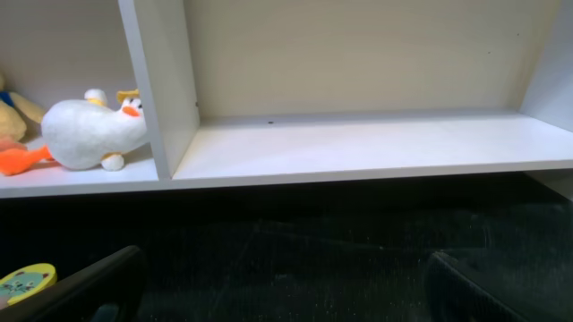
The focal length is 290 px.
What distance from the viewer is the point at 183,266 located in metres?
0.320

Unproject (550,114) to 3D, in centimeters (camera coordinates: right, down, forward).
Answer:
(41.2, -7.8, 45.3)

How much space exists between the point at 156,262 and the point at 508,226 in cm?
42.6

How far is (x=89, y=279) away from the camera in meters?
0.074

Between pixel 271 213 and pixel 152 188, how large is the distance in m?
0.160

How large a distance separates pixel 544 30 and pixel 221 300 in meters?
0.606

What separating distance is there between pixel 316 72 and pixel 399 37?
0.449 ft

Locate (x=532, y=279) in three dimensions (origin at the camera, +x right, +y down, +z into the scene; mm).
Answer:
(248, 116, 292)

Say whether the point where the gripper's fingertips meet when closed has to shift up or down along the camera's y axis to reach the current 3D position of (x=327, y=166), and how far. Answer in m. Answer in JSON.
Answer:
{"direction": "up", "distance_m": 0.027}

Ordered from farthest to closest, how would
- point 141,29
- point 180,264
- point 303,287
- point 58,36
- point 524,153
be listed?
point 58,36, point 524,153, point 180,264, point 303,287, point 141,29

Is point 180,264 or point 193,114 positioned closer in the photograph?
point 180,264

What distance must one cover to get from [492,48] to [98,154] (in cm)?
58.1

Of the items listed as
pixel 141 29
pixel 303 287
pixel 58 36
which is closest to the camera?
pixel 141 29

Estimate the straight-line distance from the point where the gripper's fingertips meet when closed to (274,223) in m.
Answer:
0.288

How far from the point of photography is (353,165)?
12.89 inches

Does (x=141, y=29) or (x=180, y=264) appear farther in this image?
(x=180, y=264)

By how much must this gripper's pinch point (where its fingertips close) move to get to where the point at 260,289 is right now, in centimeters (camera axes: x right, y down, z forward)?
(-2.5, 9.5, 19.2)

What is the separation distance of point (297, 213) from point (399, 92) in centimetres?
26.8

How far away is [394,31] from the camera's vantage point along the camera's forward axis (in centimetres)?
44.2

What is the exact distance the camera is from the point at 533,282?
0.289 metres

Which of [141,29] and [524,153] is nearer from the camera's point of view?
[141,29]

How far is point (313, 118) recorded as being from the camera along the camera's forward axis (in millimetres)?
466

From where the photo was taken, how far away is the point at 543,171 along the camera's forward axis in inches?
18.21

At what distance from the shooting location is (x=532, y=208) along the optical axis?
15.57 inches

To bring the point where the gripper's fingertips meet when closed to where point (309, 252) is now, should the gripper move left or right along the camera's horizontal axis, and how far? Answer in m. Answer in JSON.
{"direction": "right", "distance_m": 0.027}

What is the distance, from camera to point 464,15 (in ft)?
1.444

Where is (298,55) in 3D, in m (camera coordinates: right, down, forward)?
(0.021, -0.164, 0.445)
